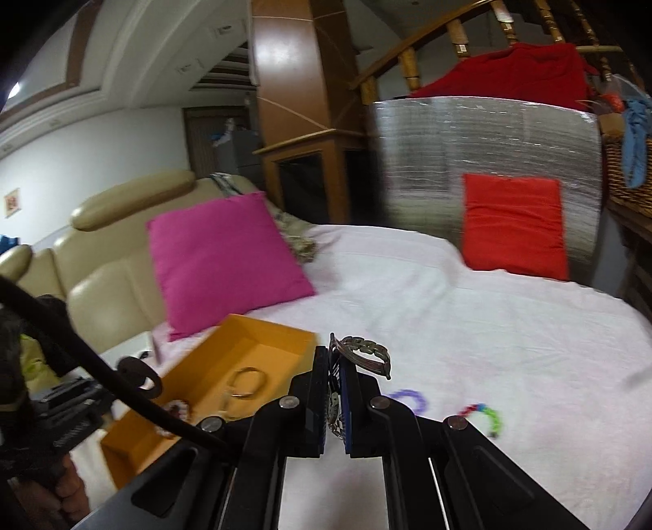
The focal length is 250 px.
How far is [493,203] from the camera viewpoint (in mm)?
710

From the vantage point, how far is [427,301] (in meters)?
0.52

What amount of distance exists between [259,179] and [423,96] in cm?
372.9

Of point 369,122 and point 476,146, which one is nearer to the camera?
point 476,146

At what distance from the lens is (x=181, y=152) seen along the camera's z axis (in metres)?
3.43

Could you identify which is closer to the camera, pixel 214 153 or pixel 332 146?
pixel 332 146

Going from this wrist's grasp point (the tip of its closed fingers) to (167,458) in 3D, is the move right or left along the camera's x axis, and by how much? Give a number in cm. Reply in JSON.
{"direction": "left", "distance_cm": 4.9}

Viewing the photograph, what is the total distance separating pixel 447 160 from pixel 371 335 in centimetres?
80.6

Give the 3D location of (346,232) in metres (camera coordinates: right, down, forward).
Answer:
(0.052, -0.172, 0.786)

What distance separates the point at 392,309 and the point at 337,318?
116 mm

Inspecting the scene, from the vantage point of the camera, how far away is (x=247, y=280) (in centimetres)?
57.0

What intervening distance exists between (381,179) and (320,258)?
0.56 meters

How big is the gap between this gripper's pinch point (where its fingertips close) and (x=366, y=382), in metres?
0.04

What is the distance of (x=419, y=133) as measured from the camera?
32.51 inches

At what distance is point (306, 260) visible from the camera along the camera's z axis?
736 mm

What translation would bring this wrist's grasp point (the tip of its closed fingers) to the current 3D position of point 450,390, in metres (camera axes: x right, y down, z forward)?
(0.163, 0.105, 0.164)

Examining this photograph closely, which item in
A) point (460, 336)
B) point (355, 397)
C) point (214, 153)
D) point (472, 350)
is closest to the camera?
point (355, 397)

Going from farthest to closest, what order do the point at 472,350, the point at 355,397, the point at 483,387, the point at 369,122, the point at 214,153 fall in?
the point at 214,153
the point at 369,122
the point at 472,350
the point at 483,387
the point at 355,397

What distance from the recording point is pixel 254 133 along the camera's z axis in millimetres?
3921

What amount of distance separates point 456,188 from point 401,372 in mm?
835

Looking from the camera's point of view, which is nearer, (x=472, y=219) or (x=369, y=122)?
(x=472, y=219)

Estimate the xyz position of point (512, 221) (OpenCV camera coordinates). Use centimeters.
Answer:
(60.3, -21.5, 65.0)

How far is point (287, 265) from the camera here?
2.080ft

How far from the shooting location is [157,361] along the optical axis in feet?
1.45

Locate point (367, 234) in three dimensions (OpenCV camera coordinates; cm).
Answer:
(11.6, -16.2, 76.0)

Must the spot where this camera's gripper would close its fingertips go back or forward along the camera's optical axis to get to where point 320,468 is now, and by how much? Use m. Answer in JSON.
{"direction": "forward", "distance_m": 0.101}

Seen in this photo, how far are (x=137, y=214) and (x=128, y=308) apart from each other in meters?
0.35
